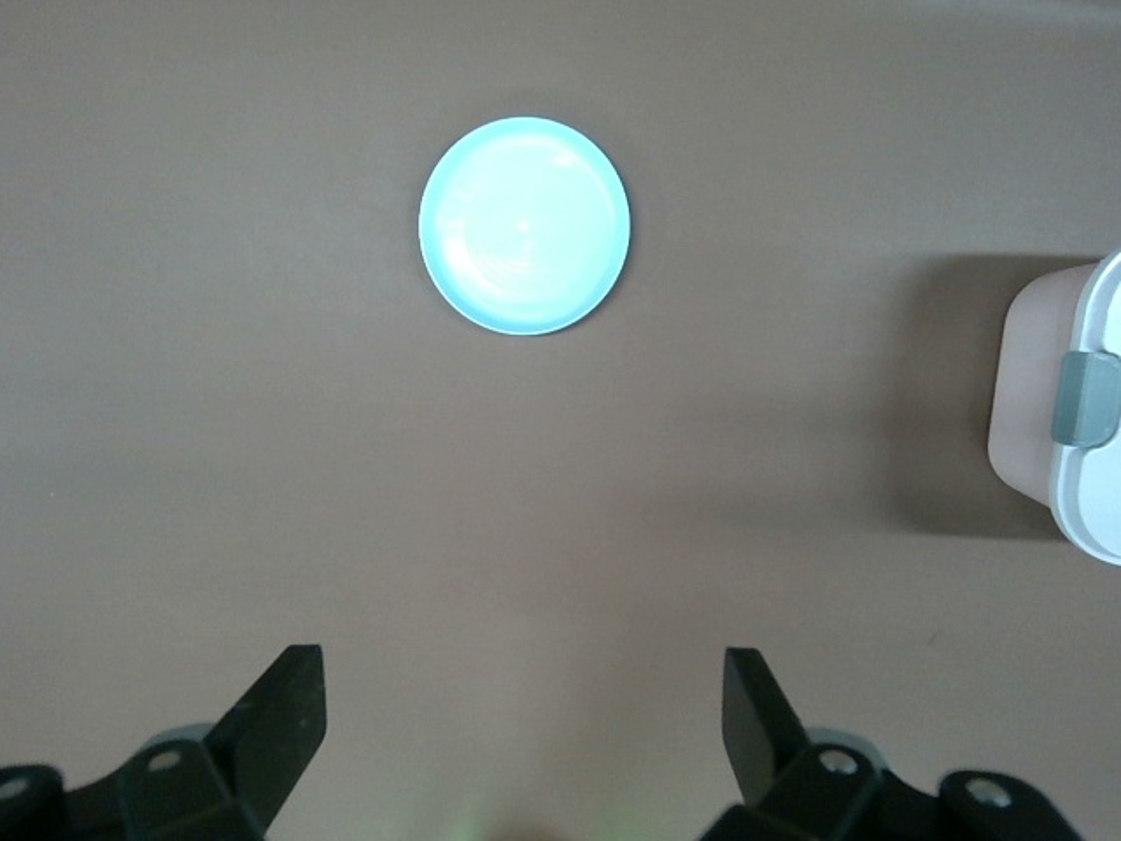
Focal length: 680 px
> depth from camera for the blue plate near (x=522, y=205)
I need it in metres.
approximately 0.60 metres
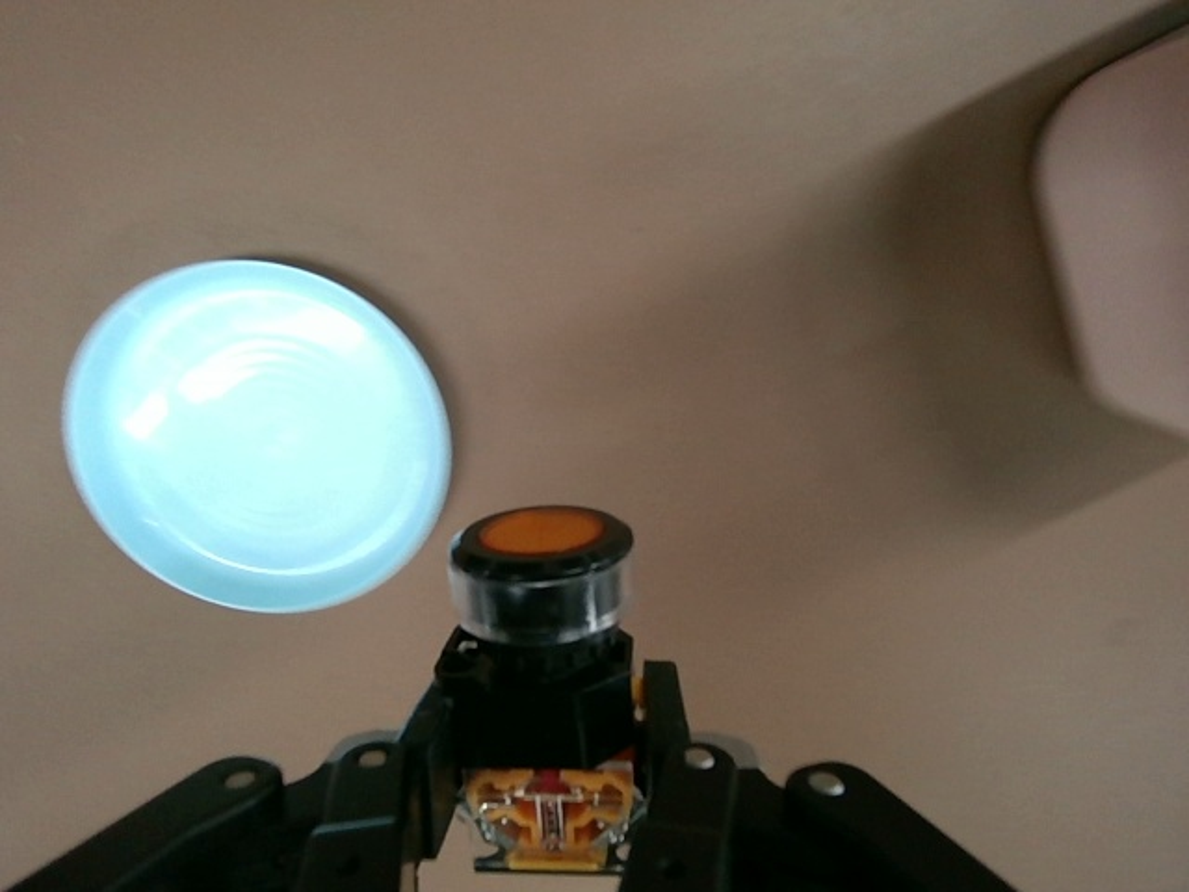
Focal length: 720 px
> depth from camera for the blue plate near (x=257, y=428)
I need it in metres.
approximately 0.37 metres
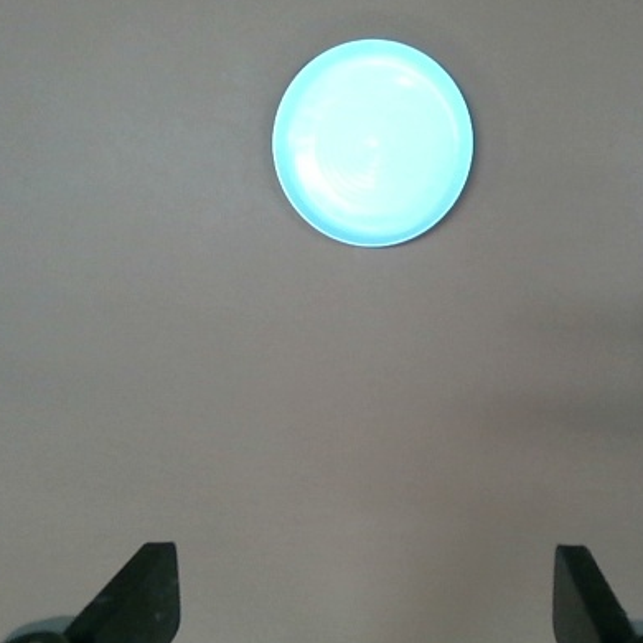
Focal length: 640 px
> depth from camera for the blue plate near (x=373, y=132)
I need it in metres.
approximately 0.60 metres
